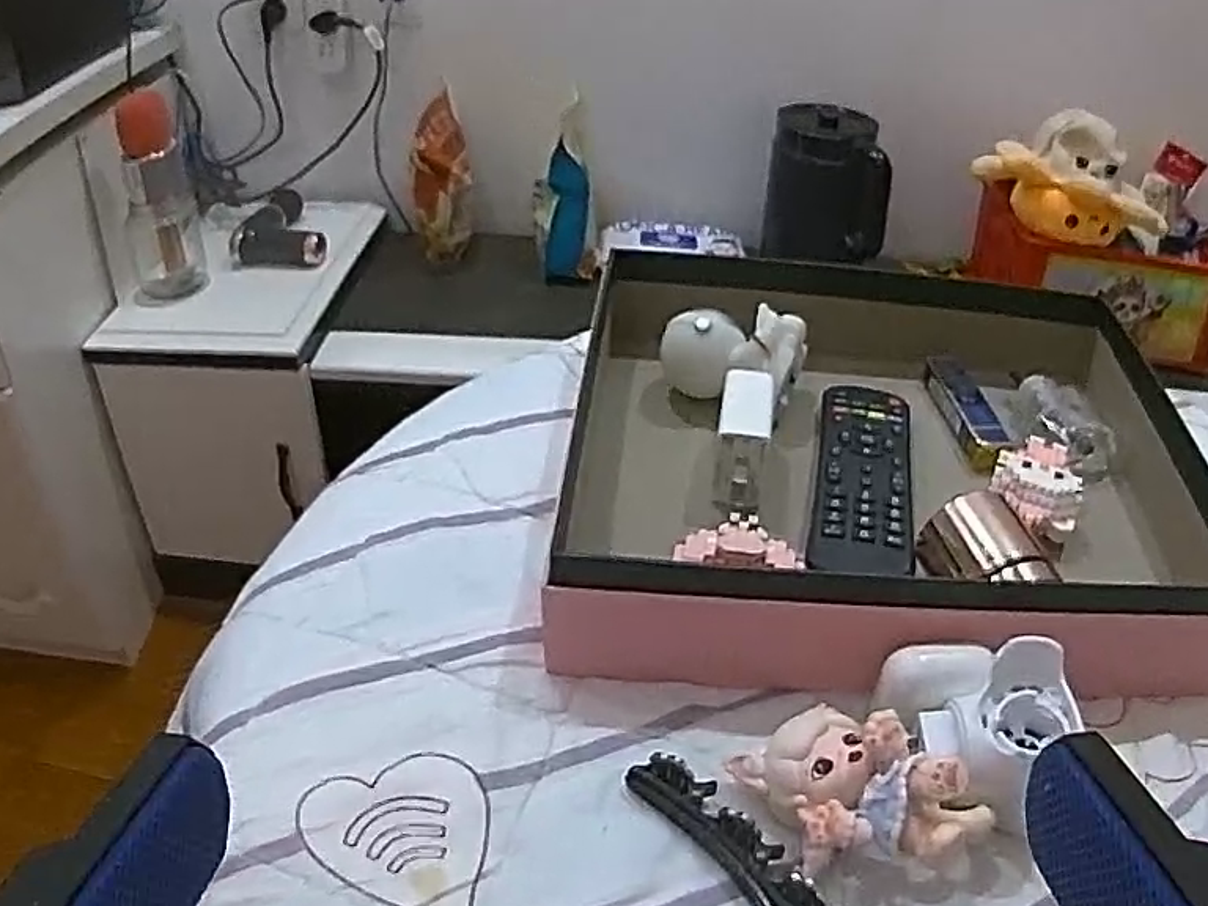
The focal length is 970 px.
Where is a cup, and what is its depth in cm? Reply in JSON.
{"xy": [980, 543], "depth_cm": 35.5}
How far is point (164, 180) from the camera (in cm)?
103.4
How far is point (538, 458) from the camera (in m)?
0.455
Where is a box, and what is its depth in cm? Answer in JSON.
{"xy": [887, 631], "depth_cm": 33.0}
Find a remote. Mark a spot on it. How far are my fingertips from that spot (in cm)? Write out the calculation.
Where the fingertips would meet: pixel (617, 713), depth ~ 13.1 cm
Remote: pixel (864, 475), depth ~ 42.3 cm
Forward = object depth - fingertip depth = 42.3 - 13.1 = 29.2 cm
Right of the fingertips ~ 10.9 cm
Down from the fingertips ~ -2.8 cm
Straight-line distance = sqrt(forward**2 + right**2 + down**2) = sqrt(29.2**2 + 10.9**2 + (-2.8)**2) = 31.3 cm
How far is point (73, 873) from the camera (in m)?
0.075
